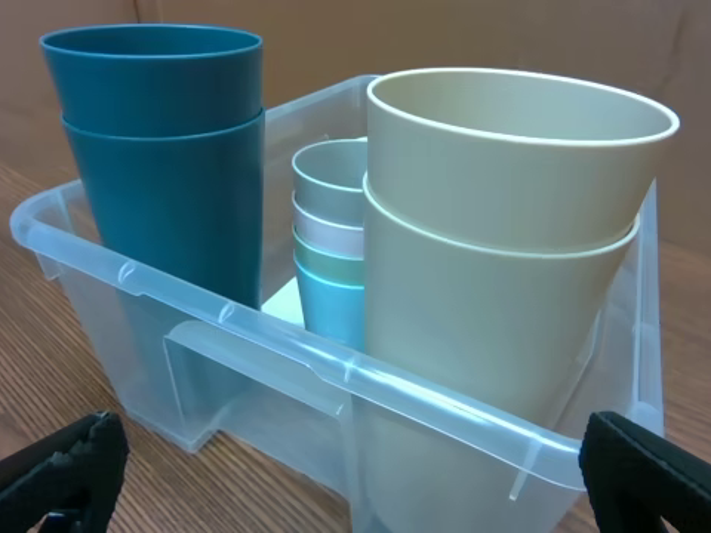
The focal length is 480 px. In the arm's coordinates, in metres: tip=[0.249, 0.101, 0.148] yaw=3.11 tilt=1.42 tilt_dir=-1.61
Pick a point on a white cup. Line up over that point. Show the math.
White cup: at (516, 154)
Where the gripper would land: below the image
Error right in the image ≈ 0.037 m
Error up in the image ≈ 0.053 m
Image right, in the arm's axes = (cos(yaw), sin(yaw)) = (cos(3.11), sin(3.11)) = (-1.000, 0.032)
Image up, in the arm's axes = (-sin(yaw), cos(yaw)) = (-0.032, -1.000)
Move = error right * image right + error up * image up = 0.037 * (-1.000, 0.032) + 0.053 * (-0.032, -1.000) = (-0.039, -0.052) m
Target = tip + move = (0.249, 0.101) + (-0.039, -0.052) = (0.210, 0.049) m
Distance to move = sqrt((-0.039)^2 + (-0.052)^2) = 0.065 m
Lined up before moving (within 0.02 m)? 0.065 >= 0.02, so no
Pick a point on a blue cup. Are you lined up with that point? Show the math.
Blue cup: at (156, 80)
Where the gripper would land: below the image
Error right in the image ≈ -0.075 m
Error up in the image ≈ 0.123 m
Image right, in the arm's axes = (cos(yaw), sin(yaw)) = (cos(3.11), sin(3.11)) = (-1.000, 0.032)
Image up, in the arm's axes = (-sin(yaw), cos(yaw)) = (-0.032, -1.000)
Move = error right * image right + error up * image up = -0.075 * (-1.000, 0.032) + 0.123 * (-0.032, -1.000) = (0.071, -0.125) m
Target = tip + move = (0.249, 0.101) + (0.071, -0.125) = (0.320, -0.024) m
Distance to move = sqrt(0.071^2 + (-0.125)^2) = 0.144 m
Lined up (within 0.02 m)? 0.144 >= 0.02, so no
